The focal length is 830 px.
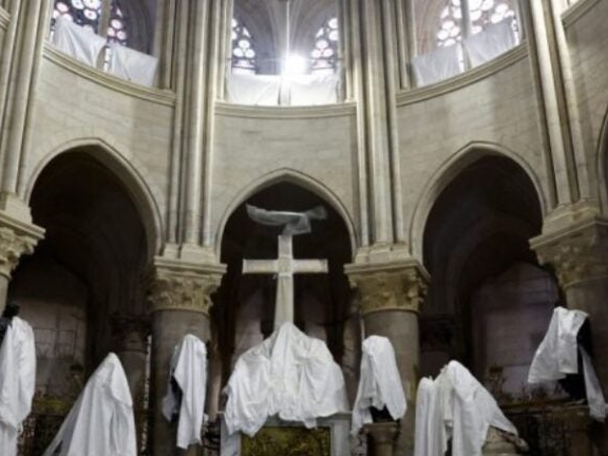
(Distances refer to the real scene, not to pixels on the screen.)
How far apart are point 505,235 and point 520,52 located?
263 inches

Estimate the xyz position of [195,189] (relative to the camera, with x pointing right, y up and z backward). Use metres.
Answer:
(-2.07, 0.74, -15.87)

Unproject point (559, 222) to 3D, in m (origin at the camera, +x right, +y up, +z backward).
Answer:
(4.00, 0.09, -13.18)

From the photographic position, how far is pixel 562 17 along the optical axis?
1431cm

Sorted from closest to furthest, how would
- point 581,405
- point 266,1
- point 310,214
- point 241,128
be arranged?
1. point 581,405
2. point 310,214
3. point 241,128
4. point 266,1

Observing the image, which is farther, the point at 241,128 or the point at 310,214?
the point at 241,128

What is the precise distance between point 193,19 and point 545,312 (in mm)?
11387

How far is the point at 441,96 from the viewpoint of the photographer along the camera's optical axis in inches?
644

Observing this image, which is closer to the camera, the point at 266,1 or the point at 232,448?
the point at 232,448

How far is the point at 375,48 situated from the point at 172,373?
8.00 meters

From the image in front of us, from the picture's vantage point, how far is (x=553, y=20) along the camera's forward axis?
14373mm

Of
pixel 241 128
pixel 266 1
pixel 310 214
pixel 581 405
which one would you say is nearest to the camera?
pixel 581 405

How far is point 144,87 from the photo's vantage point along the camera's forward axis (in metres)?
16.4

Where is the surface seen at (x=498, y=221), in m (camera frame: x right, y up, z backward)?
(4.66, 0.16, -20.14)

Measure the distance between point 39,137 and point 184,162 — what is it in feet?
9.36

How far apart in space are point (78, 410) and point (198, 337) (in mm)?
4426

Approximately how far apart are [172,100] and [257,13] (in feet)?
15.8

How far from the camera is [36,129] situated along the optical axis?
1446cm

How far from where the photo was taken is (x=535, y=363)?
12.0m

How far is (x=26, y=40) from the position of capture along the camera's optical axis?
47.0ft

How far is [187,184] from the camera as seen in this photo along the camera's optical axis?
15.9 metres

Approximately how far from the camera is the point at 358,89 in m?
16.9

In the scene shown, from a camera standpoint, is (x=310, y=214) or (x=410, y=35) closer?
(x=310, y=214)
